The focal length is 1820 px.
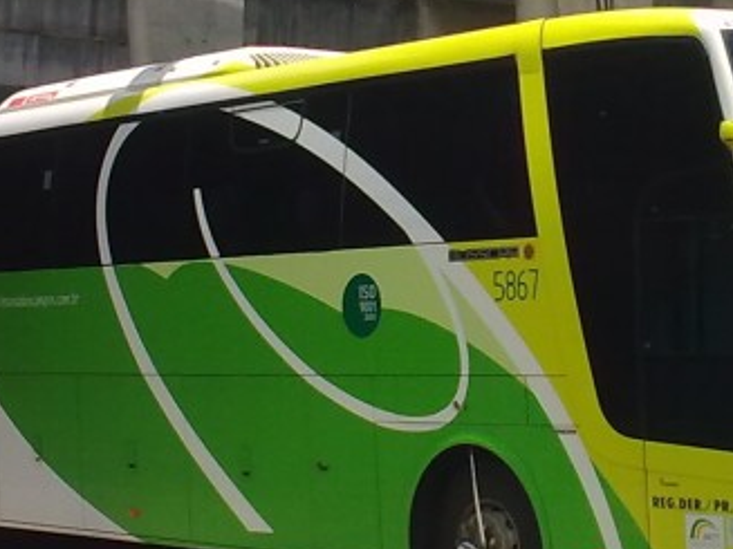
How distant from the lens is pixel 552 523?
33.2 ft

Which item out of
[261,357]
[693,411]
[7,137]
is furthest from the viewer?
[7,137]

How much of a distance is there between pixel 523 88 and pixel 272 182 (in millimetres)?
2244

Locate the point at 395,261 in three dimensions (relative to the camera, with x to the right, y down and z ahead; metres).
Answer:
(0.18, -0.08, 11.07)

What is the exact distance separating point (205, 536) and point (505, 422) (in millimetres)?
3054

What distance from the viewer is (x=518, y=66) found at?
10.4 meters

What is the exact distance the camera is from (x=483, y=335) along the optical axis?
10519 mm

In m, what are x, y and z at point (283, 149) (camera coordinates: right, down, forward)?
(-0.54, -0.82, 11.92)

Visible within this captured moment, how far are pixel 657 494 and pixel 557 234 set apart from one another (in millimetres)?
1562

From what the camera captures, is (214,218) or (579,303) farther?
(214,218)

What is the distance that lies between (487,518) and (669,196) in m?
2.30

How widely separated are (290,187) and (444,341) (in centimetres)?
172

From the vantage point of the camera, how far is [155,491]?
13.1 m

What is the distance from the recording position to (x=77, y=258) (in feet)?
44.6

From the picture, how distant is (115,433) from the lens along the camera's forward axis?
13398 mm

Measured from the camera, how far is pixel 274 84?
39.7 feet

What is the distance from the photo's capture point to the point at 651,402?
965 cm

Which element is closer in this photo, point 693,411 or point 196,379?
point 693,411

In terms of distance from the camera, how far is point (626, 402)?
384 inches

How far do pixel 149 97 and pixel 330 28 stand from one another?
46.5ft

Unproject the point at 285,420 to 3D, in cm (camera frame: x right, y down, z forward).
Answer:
(-52, 95, 1190)

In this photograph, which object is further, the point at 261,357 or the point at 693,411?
the point at 261,357

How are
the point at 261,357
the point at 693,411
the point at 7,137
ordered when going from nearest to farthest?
the point at 693,411
the point at 261,357
the point at 7,137
